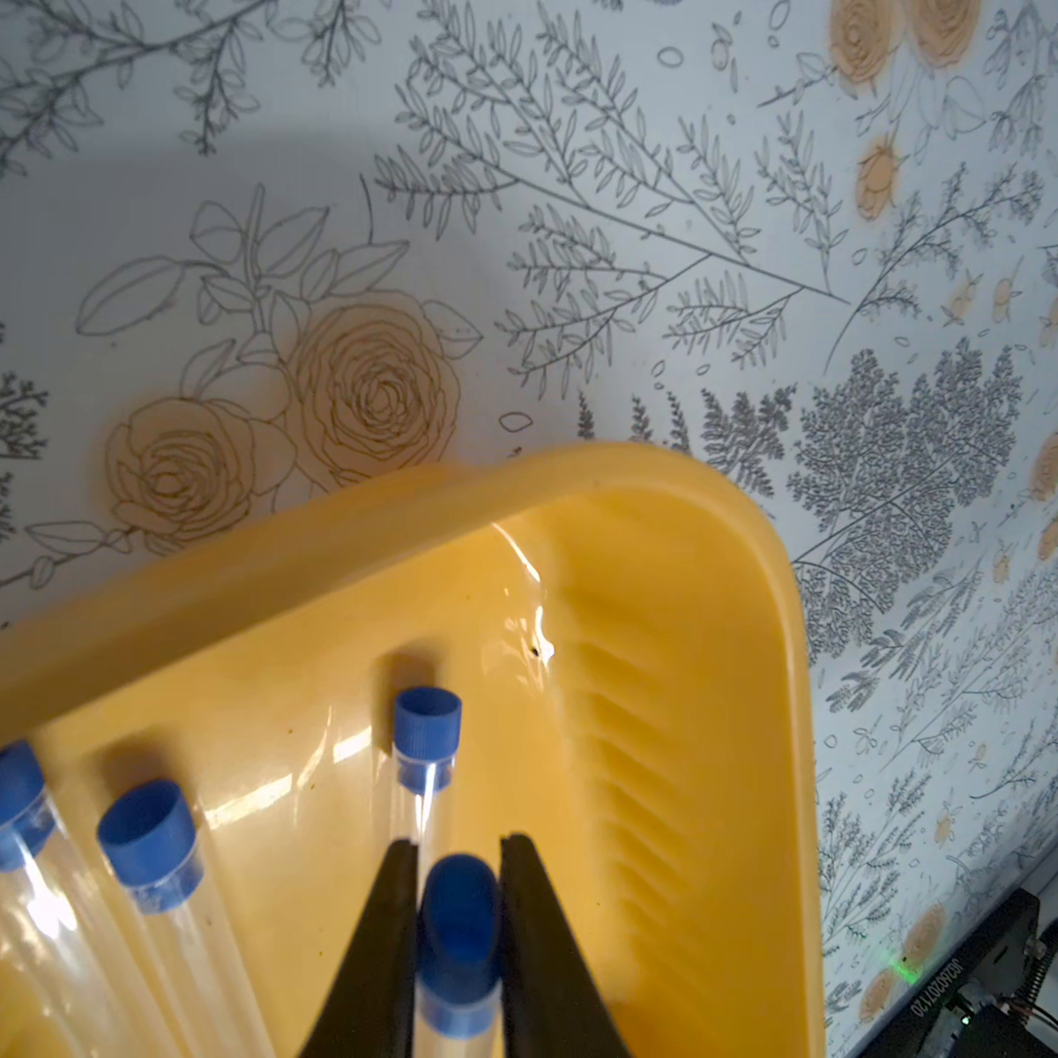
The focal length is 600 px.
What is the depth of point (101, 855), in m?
0.12
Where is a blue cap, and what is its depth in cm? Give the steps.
Location: (428, 707)
Endpoints: (393, 721), (460, 725)
Apparent size = √((460 − 393)² + (725 − 721)²) = 67 px
Real size ≈ 1.5 cm
Depth = focal length × real size / apparent size = 600 × 1.5 / 67 = 13.4 cm
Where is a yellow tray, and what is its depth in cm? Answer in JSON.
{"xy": [575, 582], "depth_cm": 14.7}
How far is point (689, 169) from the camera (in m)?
0.15
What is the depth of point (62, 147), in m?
0.10
